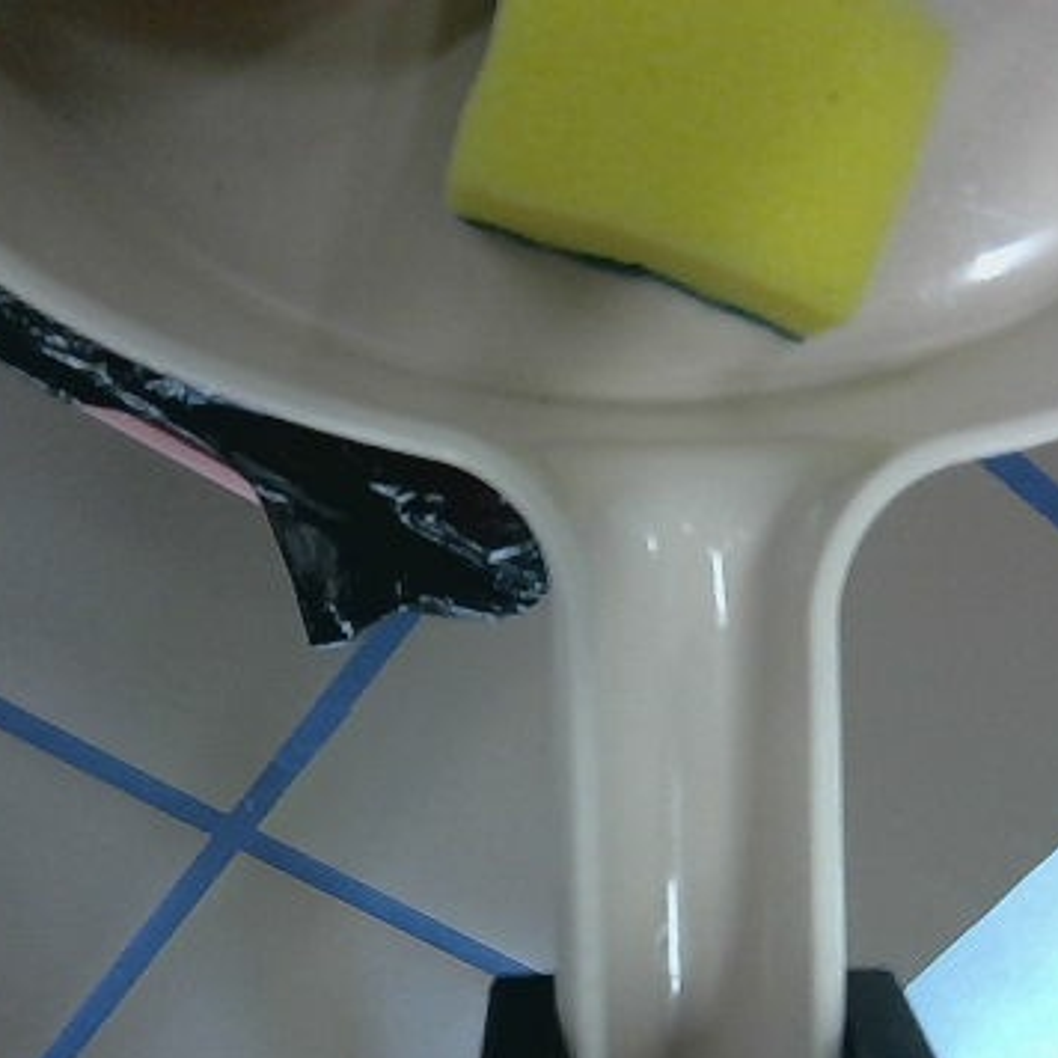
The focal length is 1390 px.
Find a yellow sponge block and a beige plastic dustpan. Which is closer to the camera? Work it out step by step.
Yellow sponge block: at (699, 150), depth ≈ 17.8 cm
Beige plastic dustpan: at (693, 717), depth ≈ 15.0 cm
Comparison: 15.0 < 17.8
Answer: beige plastic dustpan
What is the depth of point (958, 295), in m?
0.20
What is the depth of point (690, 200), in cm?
17.9
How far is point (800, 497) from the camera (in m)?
0.15
